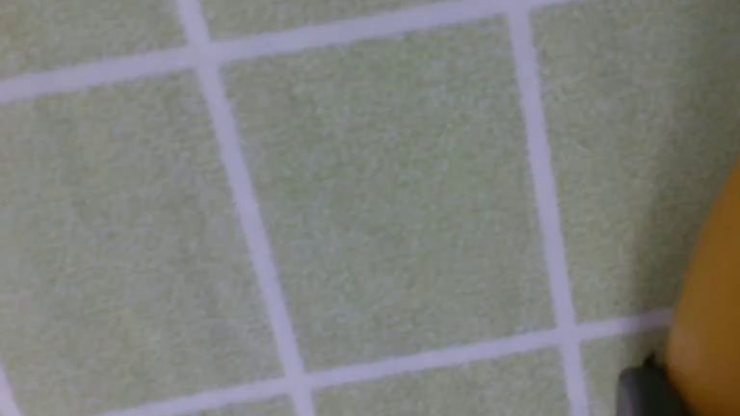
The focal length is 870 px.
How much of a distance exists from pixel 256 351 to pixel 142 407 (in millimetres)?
19

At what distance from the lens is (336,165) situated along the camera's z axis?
120 millimetres

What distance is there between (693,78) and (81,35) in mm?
80

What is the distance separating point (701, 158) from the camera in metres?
0.119

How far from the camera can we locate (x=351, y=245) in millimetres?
124

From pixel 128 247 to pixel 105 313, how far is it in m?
0.011

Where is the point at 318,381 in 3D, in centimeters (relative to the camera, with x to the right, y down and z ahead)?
(-0.8, 2.6, 13.0)

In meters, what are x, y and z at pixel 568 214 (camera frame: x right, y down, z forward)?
(0.028, 0.001, 0.122)

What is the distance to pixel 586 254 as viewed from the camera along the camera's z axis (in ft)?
0.407

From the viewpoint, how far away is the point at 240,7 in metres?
0.114

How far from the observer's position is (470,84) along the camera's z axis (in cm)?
11.7

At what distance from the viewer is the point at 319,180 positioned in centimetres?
12.1

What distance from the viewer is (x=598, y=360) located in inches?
5.09

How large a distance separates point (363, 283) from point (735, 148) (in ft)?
0.183

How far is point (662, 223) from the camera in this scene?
122 mm

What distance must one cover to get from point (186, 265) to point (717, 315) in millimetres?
71

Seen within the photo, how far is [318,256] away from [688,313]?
2.01 inches

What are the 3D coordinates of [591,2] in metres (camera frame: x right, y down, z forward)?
(0.029, -0.027, 0.113)
